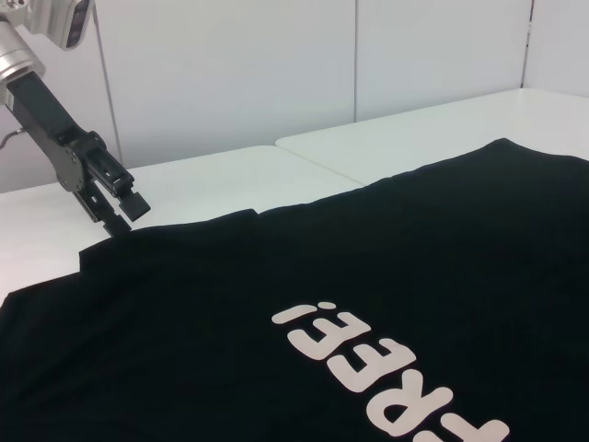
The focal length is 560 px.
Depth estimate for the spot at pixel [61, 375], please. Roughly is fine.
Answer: 14 inches
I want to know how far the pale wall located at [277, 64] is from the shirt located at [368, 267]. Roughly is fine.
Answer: 19 inches
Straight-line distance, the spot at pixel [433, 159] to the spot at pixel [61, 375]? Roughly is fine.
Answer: 22 inches
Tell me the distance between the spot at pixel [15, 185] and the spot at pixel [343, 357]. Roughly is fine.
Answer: 23 inches
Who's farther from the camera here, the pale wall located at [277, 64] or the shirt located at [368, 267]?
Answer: the pale wall
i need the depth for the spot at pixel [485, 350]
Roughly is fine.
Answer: 15 inches
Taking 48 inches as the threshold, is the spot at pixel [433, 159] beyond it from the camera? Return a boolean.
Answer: false
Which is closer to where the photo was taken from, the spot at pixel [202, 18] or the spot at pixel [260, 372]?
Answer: the spot at pixel [260, 372]
